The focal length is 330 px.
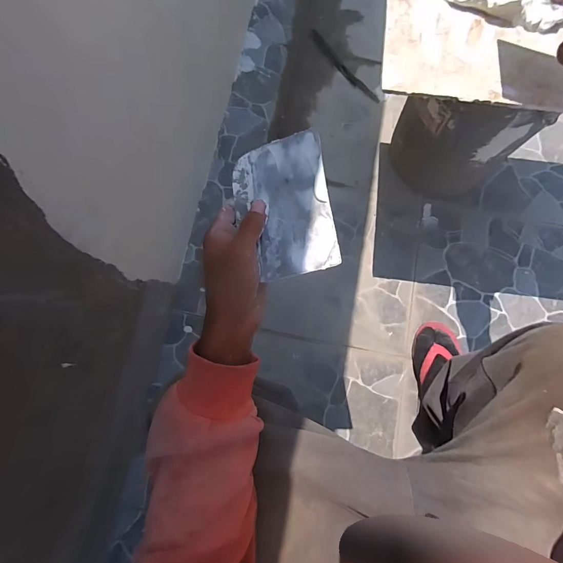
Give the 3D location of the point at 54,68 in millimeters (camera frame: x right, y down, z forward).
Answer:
(-234, -219, 345)

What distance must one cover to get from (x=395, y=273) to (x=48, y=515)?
0.741m

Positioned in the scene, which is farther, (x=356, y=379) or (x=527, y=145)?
(x=527, y=145)

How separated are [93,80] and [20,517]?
0.515 m

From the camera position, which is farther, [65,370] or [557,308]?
[557,308]

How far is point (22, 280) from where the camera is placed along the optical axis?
0.321m

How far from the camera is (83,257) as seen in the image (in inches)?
16.31

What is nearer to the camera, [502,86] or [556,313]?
[502,86]

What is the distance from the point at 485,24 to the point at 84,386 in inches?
30.29

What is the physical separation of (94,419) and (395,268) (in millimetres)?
663

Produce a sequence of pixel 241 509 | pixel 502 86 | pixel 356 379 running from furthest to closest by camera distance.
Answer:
1. pixel 356 379
2. pixel 502 86
3. pixel 241 509

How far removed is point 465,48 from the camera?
47.9 cm

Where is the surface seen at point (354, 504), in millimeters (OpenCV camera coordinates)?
(75, 228, 342)

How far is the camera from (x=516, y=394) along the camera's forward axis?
12.46 inches

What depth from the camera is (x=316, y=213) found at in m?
0.309

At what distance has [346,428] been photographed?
0.705 meters

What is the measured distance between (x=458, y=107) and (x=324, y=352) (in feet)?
1.764

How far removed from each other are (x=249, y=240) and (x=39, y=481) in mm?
390

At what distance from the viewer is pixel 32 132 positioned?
323mm

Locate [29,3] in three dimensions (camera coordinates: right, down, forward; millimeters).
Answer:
(-228, -252, 303)

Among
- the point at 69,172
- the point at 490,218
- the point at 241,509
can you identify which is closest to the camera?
the point at 241,509

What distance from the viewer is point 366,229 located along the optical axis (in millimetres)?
813

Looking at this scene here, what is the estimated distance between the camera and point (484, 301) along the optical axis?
77.1 cm
